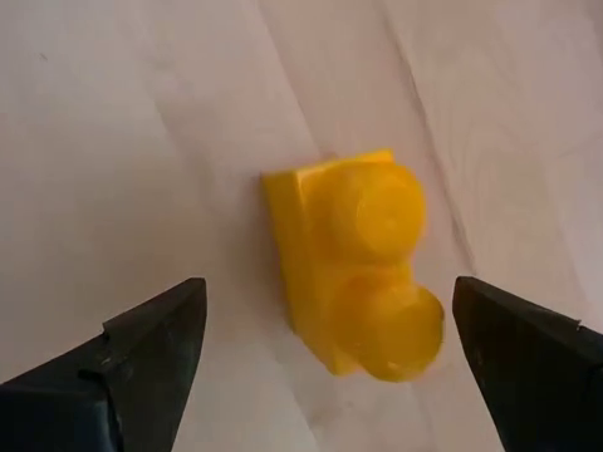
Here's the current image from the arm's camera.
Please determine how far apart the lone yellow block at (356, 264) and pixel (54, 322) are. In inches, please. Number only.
3.9
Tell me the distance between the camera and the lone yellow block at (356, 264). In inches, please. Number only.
4.3
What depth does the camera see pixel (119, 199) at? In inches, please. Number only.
5.1
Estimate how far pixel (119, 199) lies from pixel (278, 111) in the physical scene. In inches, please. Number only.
2.4
